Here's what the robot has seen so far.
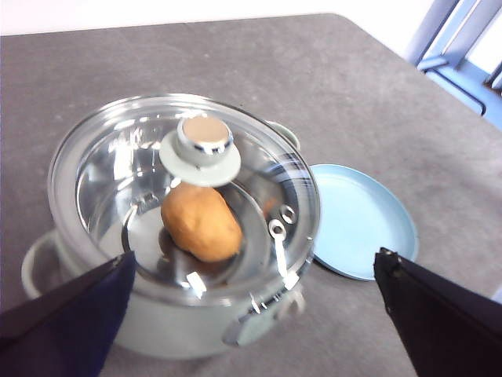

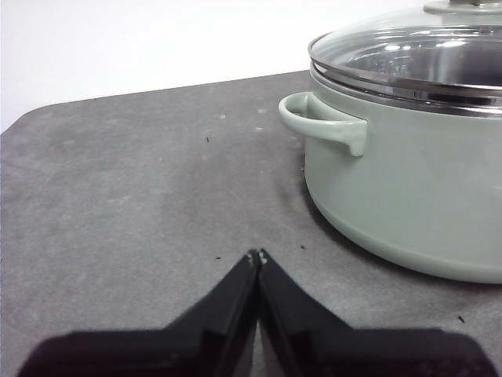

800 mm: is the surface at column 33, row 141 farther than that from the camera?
No
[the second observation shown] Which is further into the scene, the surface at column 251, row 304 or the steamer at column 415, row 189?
The steamer at column 415, row 189
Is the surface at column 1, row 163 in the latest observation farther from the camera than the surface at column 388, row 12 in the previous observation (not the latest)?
No
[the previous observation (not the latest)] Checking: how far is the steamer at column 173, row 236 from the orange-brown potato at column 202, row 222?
About 44 mm
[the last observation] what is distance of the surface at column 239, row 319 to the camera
About 90 mm
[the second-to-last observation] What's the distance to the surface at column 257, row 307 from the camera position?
About 288 mm
